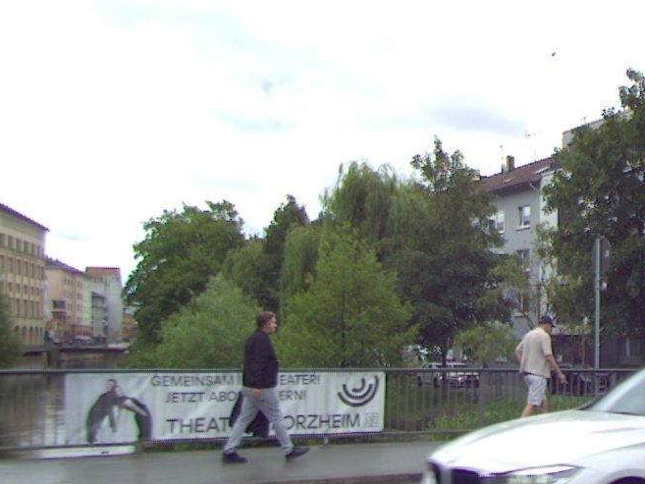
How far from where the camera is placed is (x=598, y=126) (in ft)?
106

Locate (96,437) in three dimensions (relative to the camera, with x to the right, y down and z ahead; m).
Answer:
(-2.61, 2.27, 12.36)

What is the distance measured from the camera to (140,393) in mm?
12520

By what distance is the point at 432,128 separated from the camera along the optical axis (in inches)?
1883

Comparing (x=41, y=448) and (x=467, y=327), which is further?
(x=467, y=327)

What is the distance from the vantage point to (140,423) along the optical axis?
12.4 meters

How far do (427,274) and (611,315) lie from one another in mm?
16837

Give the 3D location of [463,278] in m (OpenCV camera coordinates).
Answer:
(6.71, 1.62, 45.81)

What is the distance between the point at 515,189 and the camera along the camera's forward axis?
63.1m

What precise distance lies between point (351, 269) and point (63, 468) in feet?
87.5

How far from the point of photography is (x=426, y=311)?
44.9 m

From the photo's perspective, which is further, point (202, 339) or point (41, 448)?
point (202, 339)

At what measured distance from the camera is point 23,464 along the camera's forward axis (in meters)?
11.1

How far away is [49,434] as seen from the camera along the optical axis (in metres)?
12.1

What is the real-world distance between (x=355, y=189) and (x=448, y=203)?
7.94 m

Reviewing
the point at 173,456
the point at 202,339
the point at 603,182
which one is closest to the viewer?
the point at 173,456

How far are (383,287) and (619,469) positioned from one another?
3270 cm

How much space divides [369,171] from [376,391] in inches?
1615

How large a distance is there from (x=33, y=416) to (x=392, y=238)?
37223 mm

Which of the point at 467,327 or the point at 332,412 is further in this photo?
the point at 467,327

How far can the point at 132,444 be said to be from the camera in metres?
12.5

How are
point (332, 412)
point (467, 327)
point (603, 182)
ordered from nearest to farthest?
point (332, 412) → point (603, 182) → point (467, 327)

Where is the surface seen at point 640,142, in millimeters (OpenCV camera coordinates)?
(10573, -3305, 31335)
